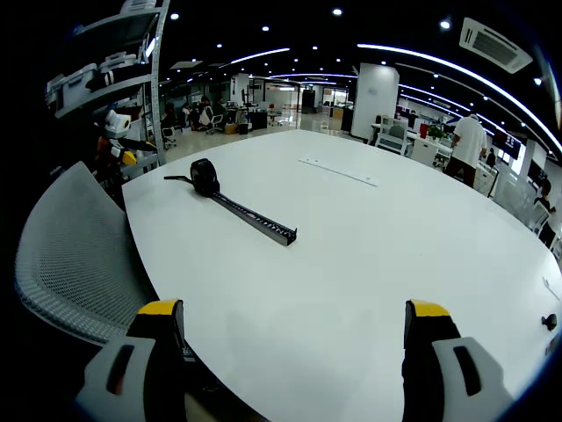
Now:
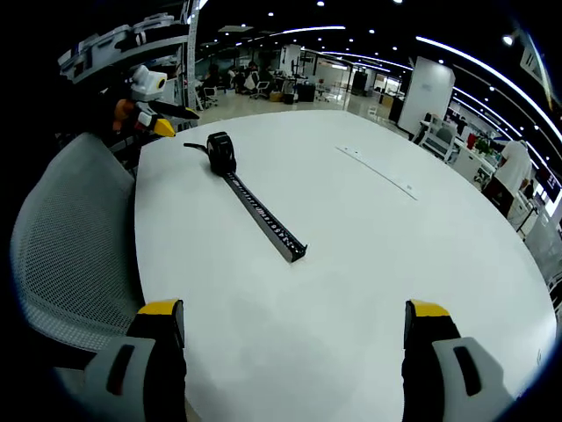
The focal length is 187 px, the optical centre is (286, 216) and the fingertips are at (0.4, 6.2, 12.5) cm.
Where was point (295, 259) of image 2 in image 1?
[289, 242]
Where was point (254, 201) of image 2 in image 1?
[243, 209]
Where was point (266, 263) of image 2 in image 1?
[263, 250]
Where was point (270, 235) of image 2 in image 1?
[264, 230]
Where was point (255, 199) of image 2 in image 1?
[243, 207]
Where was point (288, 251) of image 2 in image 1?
[283, 238]
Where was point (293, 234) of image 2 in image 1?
[283, 224]
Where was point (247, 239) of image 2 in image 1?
[245, 237]
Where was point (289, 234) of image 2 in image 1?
[279, 225]
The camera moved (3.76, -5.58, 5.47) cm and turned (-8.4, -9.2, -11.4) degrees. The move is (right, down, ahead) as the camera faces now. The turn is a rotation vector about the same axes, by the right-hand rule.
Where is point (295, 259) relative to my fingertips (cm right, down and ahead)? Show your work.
In image 1: (289, 242)
Lens distortion: small
With the camera's turn undone = (289, 242) rotated by (8.4, 9.2, 11.4) degrees = (317, 218)
Disparity in y = 218 - 259 = -41 px
Pixels from centre = 218 - 216 = 2 px
Depth = (focal length · move down - pixels from centre · move ahead) / disparity = (187 · (-5.58) - 2 · 5.47) / (-41) = (-1043.46 - 10.94) / (-41) = -1054.4 / (-41) = 25.7 cm
Right of the camera = (x - centre x) · depth / focal length = (295 - 286) · 25.7 / 187 = 1.2 cm
Down from the camera = (y - centre y) · depth / focal length = (259 - 216) · 25.7 / 187 = 5.9 cm
From the fingertips = (right, down, depth) - fingertips = (1.2, 5.9, 25.7) - (0.4, 6.2, 12.5) = (0.8, -0.3, 13.2) cm
Between the fingers? no
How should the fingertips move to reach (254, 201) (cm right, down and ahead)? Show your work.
In image 1: (243, 209)
Lens distortion: small
With the camera's turn undone = (243, 209) rotated by (8.4, 9.2, 11.4) degrees = (278, 176)
Disparity in y = 176 - 201 = -25 px
Pixels from centre = 176 - 216 = -40 px
Depth = (focal length · move down - pixels from centre · move ahead) / disparity = (187 · (-5.58) - (-40) · 5.47) / (-25) = (-1043.46 - (-218.8)) / (-25) = -824.66 / (-25) = 33.0 cm
Right of the camera = (x - centre x) · depth / focal length = (254 - 286) · 33.0 / 187 = -5.6 cm
Down from the camera = (y - centre y) · depth / focal length = (201 - 216) · 33.0 / 187 = -2.6 cm
From the fingertips = (right, down, depth) - fingertips = (-5.6, -2.6, 33.0) - (0.4, 6.2, 12.5) = (-6.0, -8.8, 20.5) cm
Between the fingers? no
